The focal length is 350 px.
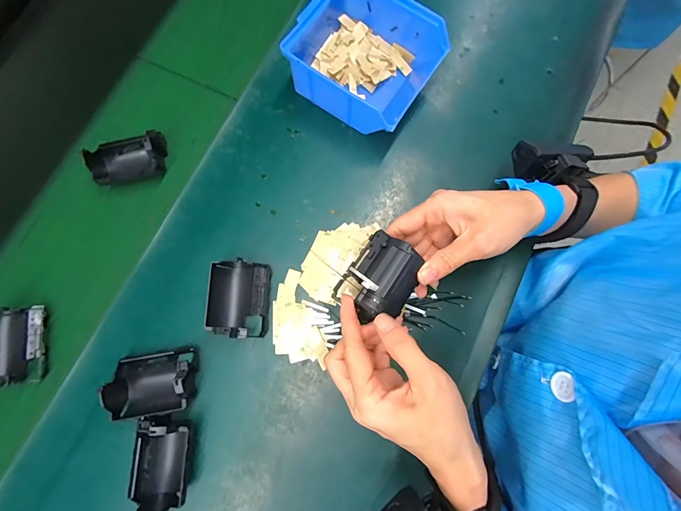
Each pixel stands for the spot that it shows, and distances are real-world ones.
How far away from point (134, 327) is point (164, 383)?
6.7cm

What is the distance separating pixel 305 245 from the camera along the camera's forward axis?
1.196 feet

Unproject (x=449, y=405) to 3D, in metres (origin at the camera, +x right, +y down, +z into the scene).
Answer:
(0.073, 0.100, 0.231)

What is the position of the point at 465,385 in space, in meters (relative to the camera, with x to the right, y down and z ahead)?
(0.124, 0.128, 0.341)

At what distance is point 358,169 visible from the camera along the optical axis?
387 mm

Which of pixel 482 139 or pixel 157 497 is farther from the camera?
pixel 482 139

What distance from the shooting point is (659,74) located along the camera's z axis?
4.059 ft

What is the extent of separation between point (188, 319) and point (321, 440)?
0.17 m

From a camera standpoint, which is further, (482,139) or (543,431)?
(482,139)

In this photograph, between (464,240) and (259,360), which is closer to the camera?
(464,240)

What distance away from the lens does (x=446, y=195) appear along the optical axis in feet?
0.94

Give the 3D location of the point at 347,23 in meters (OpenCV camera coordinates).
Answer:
(0.008, -0.261, 0.401)

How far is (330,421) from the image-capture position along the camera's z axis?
0.34 meters

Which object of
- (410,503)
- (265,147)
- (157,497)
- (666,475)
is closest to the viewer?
(666,475)

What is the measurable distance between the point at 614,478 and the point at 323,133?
1.213 ft

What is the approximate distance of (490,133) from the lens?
39.6cm

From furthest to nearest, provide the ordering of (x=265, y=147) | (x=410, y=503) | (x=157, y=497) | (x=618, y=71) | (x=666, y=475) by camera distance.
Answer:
(x=618, y=71), (x=265, y=147), (x=157, y=497), (x=410, y=503), (x=666, y=475)

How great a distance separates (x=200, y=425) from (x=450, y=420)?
0.23 m

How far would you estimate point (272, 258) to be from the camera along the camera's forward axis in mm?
363

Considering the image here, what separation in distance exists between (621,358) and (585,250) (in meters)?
0.12

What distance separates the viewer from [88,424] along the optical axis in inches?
12.74

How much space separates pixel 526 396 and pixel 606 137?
136.1cm

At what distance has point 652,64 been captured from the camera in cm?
123.7
